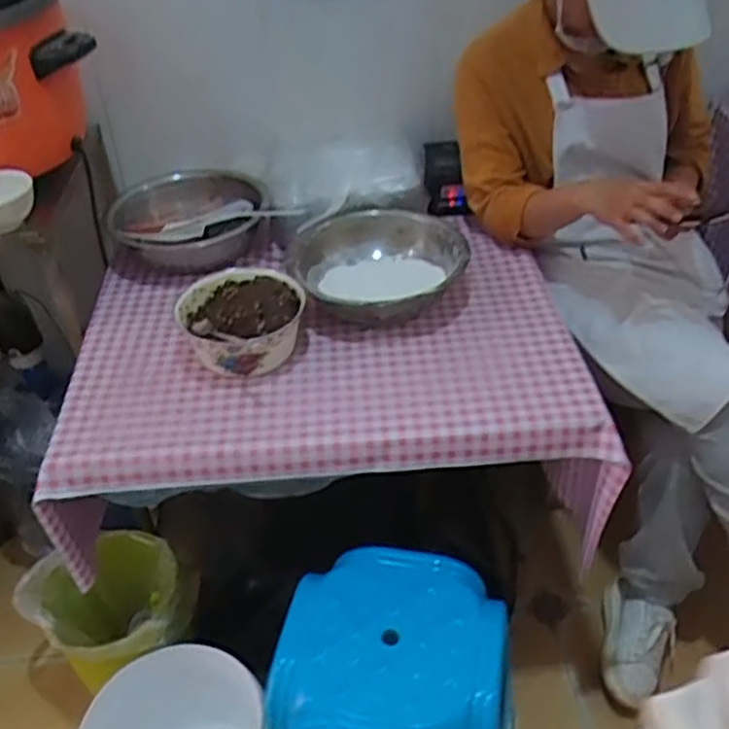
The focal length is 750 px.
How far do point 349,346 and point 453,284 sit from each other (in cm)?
21.4

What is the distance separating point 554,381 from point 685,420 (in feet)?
0.704

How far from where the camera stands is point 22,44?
1.064 m

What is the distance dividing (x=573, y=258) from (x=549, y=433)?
44.1cm

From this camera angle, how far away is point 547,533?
1488 mm

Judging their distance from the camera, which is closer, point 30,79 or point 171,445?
point 171,445

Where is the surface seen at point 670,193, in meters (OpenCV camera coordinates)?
(0.417, -0.232, 1.021)

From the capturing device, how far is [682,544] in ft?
3.977

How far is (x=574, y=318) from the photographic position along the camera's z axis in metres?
1.220

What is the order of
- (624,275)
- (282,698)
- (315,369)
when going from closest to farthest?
(282,698) → (315,369) → (624,275)

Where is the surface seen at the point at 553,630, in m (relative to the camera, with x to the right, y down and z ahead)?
(0.371, 0.521, 1.470)

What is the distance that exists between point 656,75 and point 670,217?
0.338m

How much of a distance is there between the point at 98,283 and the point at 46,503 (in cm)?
50.7

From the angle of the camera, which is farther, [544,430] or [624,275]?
[624,275]

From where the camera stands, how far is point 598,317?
120.7cm

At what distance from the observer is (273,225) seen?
1.321 m

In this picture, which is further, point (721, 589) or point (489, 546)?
point (489, 546)

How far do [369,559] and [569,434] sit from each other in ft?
1.065

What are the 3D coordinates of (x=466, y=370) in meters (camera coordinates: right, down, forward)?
(0.138, 0.009, 1.017)

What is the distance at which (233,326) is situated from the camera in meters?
1.011

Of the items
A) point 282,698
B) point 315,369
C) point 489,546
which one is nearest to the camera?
point 282,698

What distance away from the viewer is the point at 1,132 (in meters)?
1.065

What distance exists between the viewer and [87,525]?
3.977 feet
